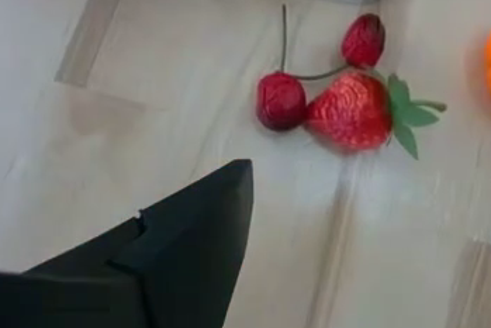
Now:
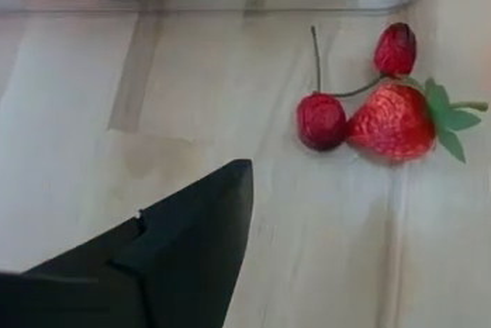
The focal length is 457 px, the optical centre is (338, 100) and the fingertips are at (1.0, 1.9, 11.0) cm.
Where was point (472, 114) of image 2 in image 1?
[430, 113]
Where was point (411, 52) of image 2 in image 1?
[379, 45]
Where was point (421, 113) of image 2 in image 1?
[381, 105]
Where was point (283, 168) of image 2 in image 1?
[236, 143]
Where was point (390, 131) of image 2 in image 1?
[349, 119]
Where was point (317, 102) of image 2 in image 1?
[279, 81]
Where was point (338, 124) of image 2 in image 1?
[297, 106]
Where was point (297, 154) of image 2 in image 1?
[252, 131]
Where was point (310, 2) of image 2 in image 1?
out of view
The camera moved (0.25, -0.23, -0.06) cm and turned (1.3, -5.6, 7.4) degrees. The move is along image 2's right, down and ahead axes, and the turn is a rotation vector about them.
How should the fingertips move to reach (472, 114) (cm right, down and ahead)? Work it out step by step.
In image 1: (430, 113)
Lens distortion: small
Corrected for the turn = (430, 113) rotated by (-1.3, 5.6, -7.4) degrees = (479, 109)
Disparity in x = 479 - 472 = 7 px, too small to triangulate
Estimated depth: about 18.8 cm
Right of the camera = (x - centre x) * depth / focal length = (472 - 338) * 18.8 / 457 = 5.5 cm
Down from the camera = (y - centre y) * depth / focal length = (114 - 100) * 18.8 / 457 = 0.6 cm
From the fingertips = (right, down, depth) - fingertips = (5.5, 0.6, 18.8) - (1.0, 1.9, 11.0) = (4.5, -1.3, 7.8) cm
Is that point where the fingertips would close? no
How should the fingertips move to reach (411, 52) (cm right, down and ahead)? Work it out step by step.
In image 1: (379, 45)
Lens distortion: small
Corrected for the turn = (379, 45) rotated by (-1.3, 5.6, -7.4) degrees = (417, 47)
Disparity in x = 417 - 411 = 6 px, too small to triangulate
Estimated depth: about 19.1 cm
Right of the camera = (x - centre x) * depth / focal length = (411 - 338) * 19.1 / 457 = 3.1 cm
Down from the camera = (y - centre y) * depth / focal length = (52 - 100) * 19.1 / 457 = -2.0 cm
From the fingertips = (right, down, depth) - fingertips = (3.1, -2.0, 19.1) - (1.0, 1.9, 11.0) = (2.1, -3.9, 8.1) cm
Is that point where the fingertips would close? no
